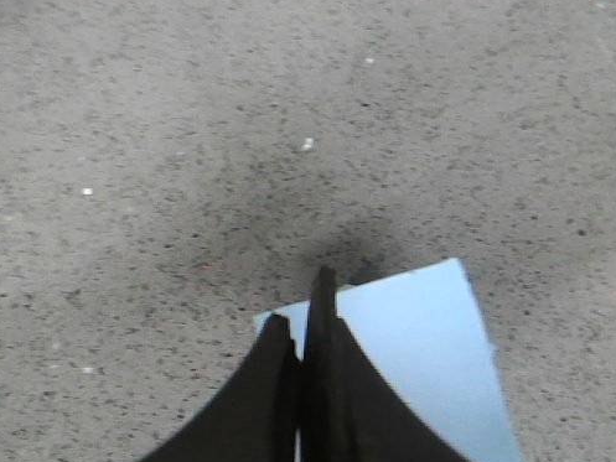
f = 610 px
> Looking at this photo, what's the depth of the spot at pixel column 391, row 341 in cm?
16.6
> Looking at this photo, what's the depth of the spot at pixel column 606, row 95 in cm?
30.1
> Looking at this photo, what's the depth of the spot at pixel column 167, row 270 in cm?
28.4
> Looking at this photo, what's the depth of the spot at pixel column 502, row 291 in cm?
28.6
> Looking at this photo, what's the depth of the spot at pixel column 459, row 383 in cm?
16.4
